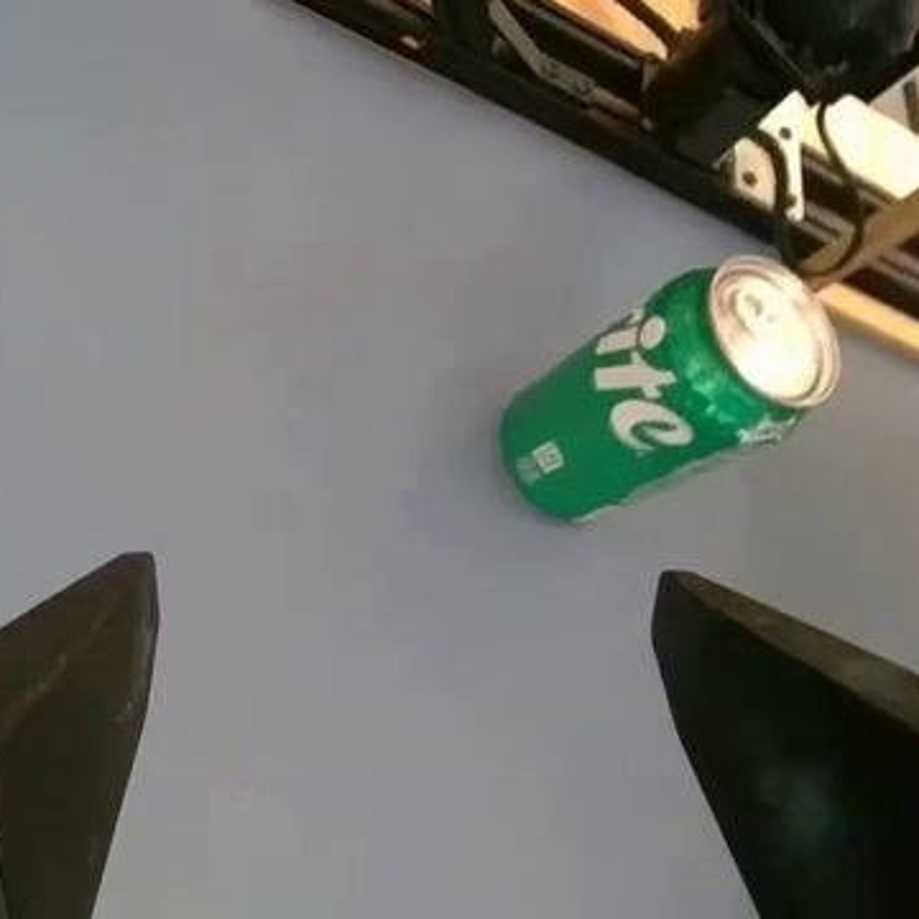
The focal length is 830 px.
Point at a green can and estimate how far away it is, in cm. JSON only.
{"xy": [693, 384], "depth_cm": 26.8}
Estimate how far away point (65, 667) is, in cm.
7.4
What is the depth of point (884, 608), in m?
0.43
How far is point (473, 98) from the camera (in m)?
0.43
